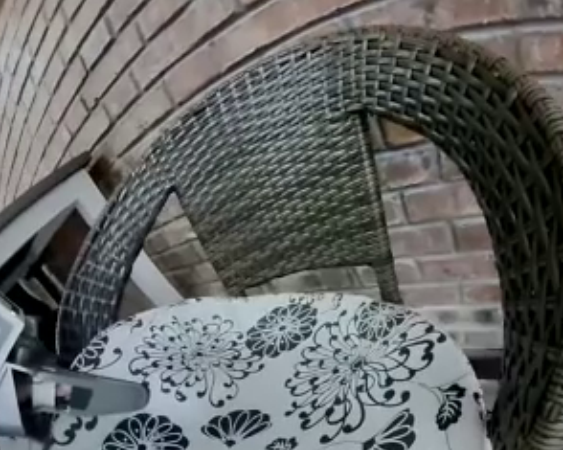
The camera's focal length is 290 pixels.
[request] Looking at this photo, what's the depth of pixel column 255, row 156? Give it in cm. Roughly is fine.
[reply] 39 centimeters
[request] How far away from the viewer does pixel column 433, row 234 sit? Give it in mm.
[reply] 406 millimeters
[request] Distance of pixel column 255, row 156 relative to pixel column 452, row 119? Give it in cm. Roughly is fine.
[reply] 26 centimeters
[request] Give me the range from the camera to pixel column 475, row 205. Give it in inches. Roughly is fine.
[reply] 14 inches
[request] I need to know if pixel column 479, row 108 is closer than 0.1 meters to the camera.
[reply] no
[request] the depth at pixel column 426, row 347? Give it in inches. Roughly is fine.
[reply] 8 inches
